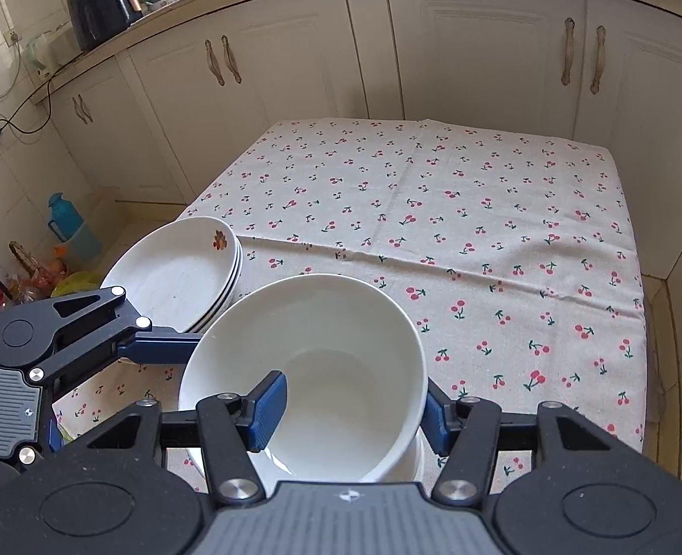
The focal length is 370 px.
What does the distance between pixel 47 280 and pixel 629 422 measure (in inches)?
69.41

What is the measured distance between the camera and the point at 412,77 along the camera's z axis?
697 mm

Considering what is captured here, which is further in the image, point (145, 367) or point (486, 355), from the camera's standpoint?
point (145, 367)

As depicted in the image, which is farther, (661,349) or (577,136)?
(661,349)

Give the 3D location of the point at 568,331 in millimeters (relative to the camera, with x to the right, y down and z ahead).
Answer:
(185, 42, 259)

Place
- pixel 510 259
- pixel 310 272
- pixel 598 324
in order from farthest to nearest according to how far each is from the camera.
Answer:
pixel 310 272
pixel 510 259
pixel 598 324

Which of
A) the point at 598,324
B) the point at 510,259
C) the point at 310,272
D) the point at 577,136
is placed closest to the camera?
the point at 598,324

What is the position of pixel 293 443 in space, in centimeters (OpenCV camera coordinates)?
(-2.1, 7.2, 15.0)

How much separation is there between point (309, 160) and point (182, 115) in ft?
2.505

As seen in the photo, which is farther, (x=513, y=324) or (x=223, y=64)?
(x=223, y=64)

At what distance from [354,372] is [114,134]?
1523mm

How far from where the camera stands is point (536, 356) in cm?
25.3

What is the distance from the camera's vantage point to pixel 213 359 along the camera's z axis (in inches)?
6.05

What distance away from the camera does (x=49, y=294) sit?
1.172m

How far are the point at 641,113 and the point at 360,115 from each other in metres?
0.634

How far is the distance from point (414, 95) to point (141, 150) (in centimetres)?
105.3

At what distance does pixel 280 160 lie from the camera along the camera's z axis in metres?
0.531

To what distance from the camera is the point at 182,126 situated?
1060 mm

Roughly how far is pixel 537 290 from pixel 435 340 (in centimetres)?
10.4

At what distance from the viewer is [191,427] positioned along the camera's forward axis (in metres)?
0.087

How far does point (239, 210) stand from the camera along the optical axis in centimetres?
46.9

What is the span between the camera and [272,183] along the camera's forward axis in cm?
49.4

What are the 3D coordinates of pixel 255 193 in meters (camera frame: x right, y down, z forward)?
(-0.116, -0.115, 0.488)
